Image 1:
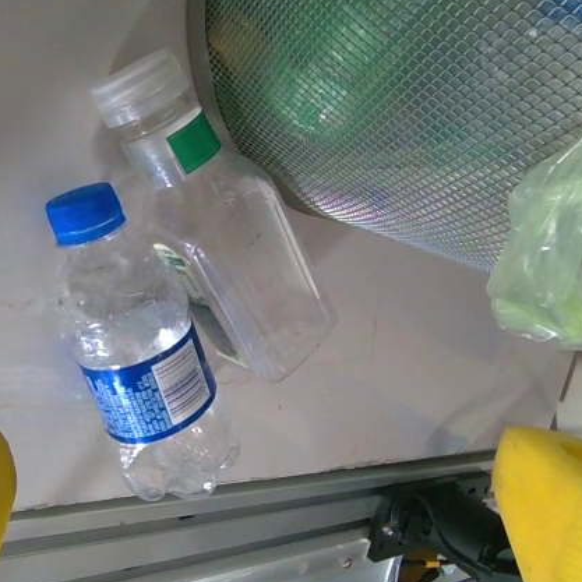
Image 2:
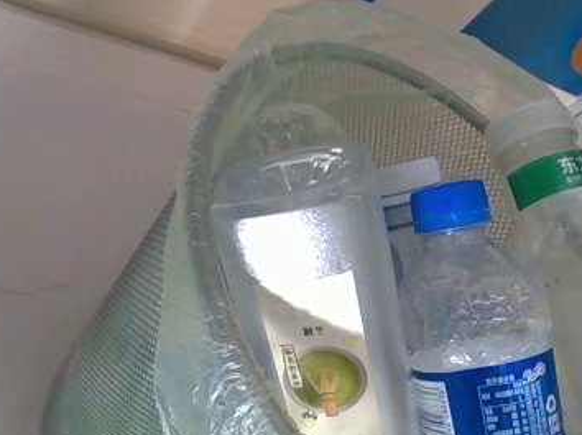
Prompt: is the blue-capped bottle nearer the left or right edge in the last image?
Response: Right

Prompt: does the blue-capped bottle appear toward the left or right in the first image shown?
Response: Left

